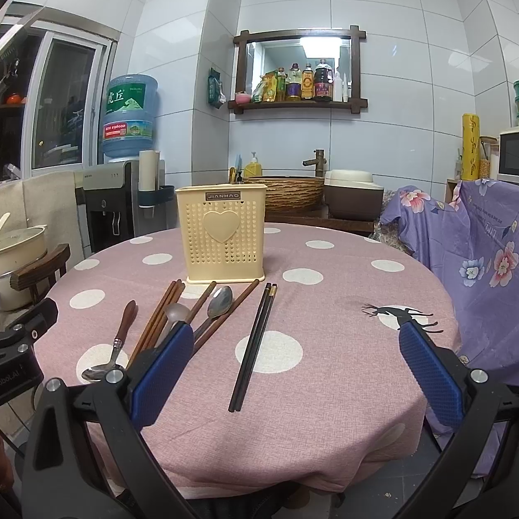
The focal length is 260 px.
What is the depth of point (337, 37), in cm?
107.3
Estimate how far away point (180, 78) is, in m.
0.918
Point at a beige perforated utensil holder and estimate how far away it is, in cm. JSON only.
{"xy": [222, 219], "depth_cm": 37.3}
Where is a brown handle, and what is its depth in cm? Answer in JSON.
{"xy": [130, 310], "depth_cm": 28.3}
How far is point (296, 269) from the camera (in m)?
0.475
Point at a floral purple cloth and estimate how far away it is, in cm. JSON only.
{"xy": [498, 234], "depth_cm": 70.6}
